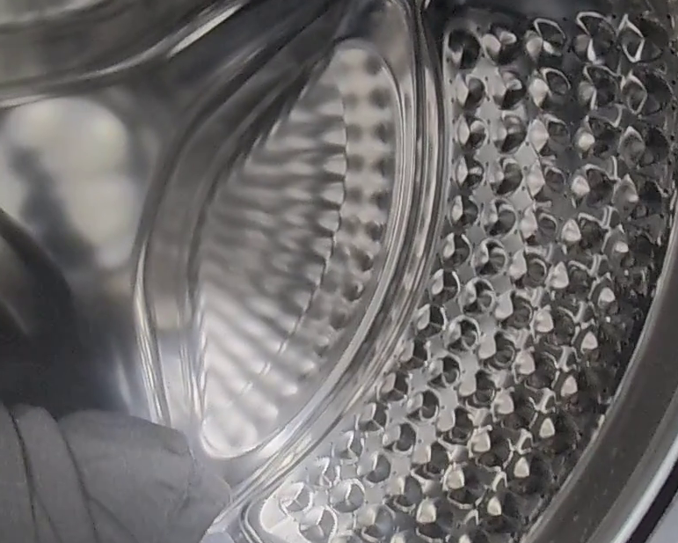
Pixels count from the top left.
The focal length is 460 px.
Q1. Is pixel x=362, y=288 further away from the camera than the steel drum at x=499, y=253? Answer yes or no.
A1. Yes.

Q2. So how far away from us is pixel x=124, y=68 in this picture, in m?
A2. Its depth is about 0.195 m.

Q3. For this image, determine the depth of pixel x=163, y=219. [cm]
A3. Close to 21.7 cm.

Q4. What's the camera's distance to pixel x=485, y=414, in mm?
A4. Approximately 275 mm.

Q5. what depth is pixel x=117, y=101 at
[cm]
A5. Looks like 19.5 cm.

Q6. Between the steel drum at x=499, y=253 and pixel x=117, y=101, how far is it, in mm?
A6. 243 mm or so.

